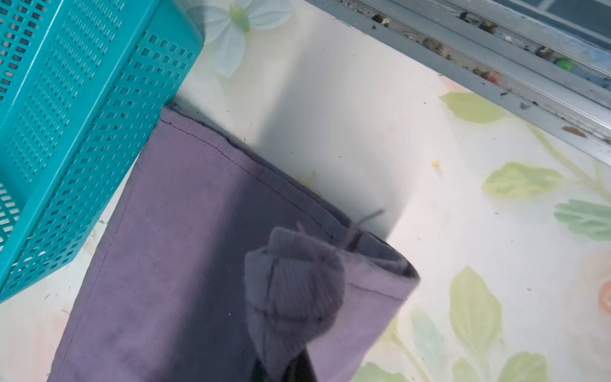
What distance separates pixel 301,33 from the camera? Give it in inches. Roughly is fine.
10 inches.
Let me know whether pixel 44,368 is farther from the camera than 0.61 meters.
No.
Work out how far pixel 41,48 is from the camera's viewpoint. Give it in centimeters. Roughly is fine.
34 centimeters.
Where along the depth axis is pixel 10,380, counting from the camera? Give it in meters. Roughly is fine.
0.39 meters.
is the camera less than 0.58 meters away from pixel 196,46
Yes.
